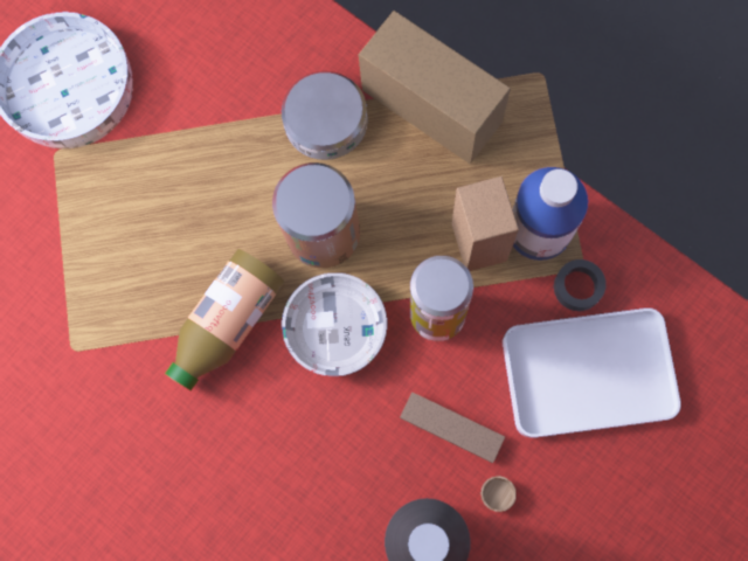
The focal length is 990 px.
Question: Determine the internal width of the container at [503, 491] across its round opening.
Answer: 1 inch

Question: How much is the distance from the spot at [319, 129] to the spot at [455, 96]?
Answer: 6 inches

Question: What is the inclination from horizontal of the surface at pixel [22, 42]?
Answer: 85 deg

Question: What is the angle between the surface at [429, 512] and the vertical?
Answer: 31 deg

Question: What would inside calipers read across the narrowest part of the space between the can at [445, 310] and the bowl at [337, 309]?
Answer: 1 inch

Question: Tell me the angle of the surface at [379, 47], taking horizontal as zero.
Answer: 0 deg

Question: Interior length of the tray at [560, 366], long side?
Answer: 6 inches

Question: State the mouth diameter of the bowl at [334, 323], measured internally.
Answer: 4 inches

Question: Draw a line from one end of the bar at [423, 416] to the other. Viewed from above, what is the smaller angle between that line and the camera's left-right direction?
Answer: 26 deg

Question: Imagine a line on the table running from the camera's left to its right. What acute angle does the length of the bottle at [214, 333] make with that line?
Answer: 56 deg

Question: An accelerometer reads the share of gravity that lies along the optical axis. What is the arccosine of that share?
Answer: 13 deg

